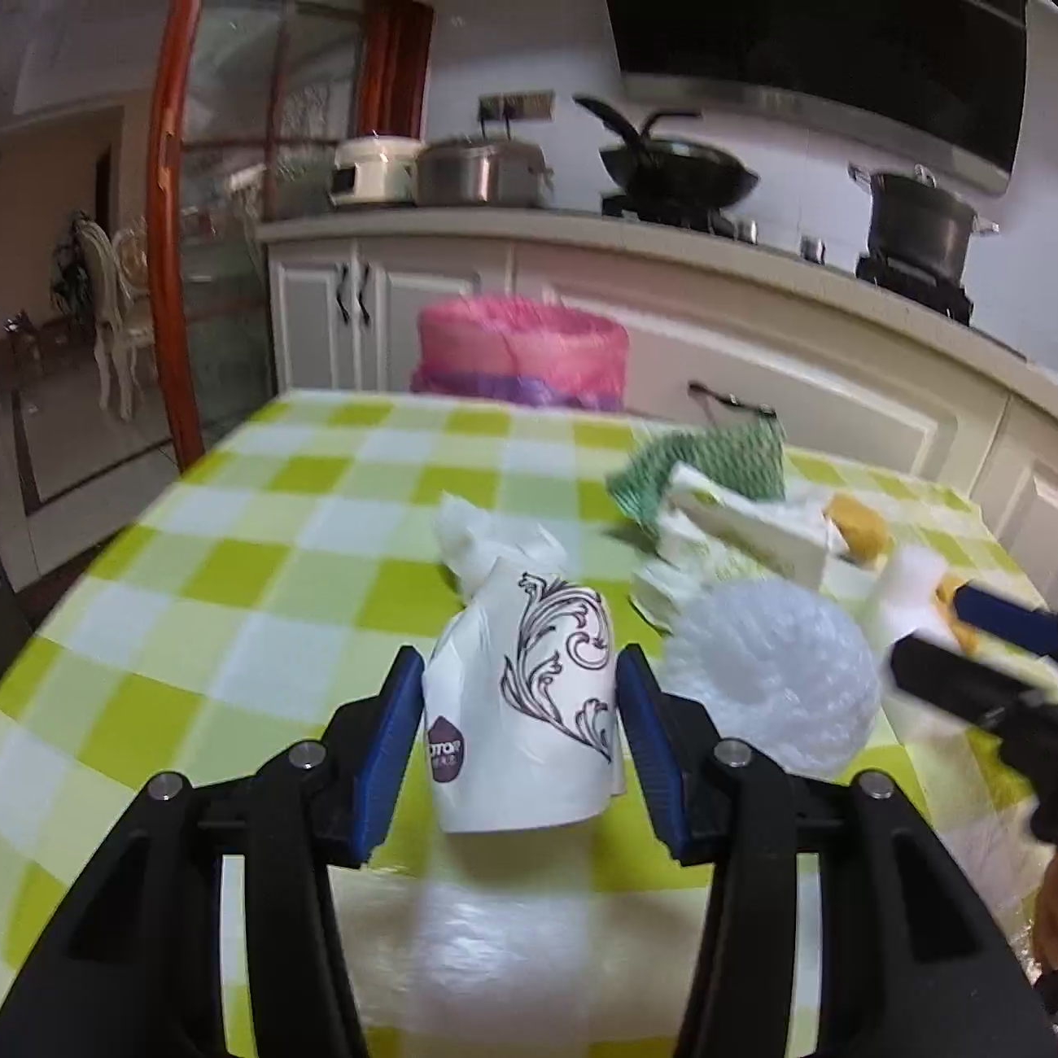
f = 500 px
The span of the paper cup from edge to edge is 4.1 centimetres.
The paper cup sits 9.6 centimetres from the camera.
In camera coordinates, the checked desk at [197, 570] has a depth of 25.1 centimetres.
